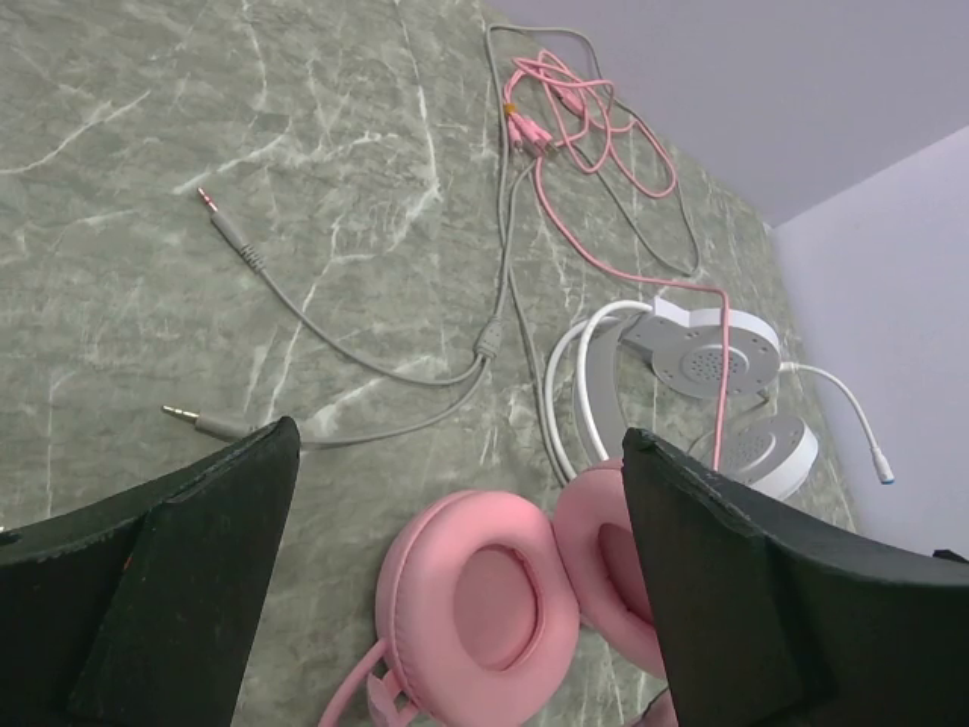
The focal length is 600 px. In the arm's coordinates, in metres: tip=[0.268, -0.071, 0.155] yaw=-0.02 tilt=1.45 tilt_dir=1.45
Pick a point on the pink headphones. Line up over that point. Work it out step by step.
Pink headphones: pixel (486, 583)
Where the gripper would land: (241, 543)
Offset right in the picture ≈ 0.106 m
Offset up in the picture ≈ -0.007 m
Picture right, in the arm's axes = (cos(yaw), sin(yaw)) = (cos(-0.02), sin(-0.02)) = (1.000, -0.020)
Picture up, in the arm's axes = (-sin(yaw), cos(yaw)) = (0.020, 1.000)
Move = offset right × picture right + offset up × picture up = 0.106 × (1.000, -0.020) + (-0.007) × (0.020, 1.000) = (0.106, -0.009) m
Target = tip + move = (0.268, -0.071) + (0.106, -0.009) = (0.374, -0.080) m
Length of the move = √(0.106² + (-0.009)²) = 0.106 m
Lined up before moving (within 0.02 m)? 0.106 ≥ 0.02, so no
